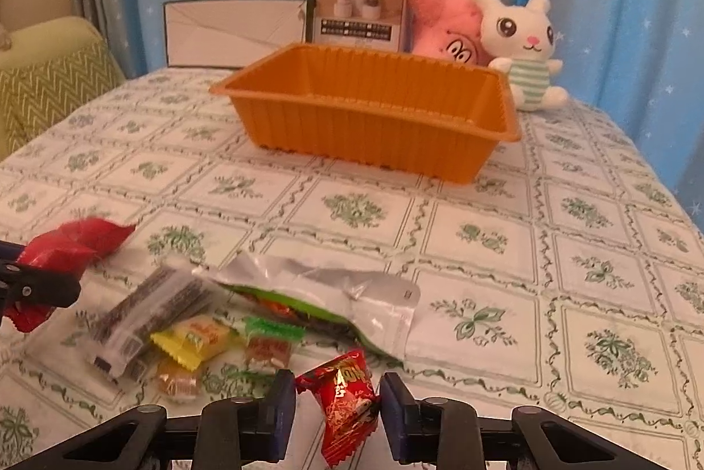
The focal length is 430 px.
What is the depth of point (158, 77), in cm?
60.8
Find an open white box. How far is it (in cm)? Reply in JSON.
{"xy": [237, 32], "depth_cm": 59.0}
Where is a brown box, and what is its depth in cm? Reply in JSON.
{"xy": [362, 9], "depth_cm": 53.6}
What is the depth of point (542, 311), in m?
0.247
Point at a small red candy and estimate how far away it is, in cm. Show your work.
Pixel: (348, 399)
Edges: (326, 362), (359, 447)
Size in pixels = √((359 - 326)² + (447 - 362)²) = 91 px
Physical size ≈ 3.1 cm
Distance from the camera = focal length × physical size / size in pixels = 430 × 3.1 / 91 = 14.6 cm
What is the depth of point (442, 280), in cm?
26.7
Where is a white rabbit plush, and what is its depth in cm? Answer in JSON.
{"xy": [524, 52], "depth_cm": 48.4}
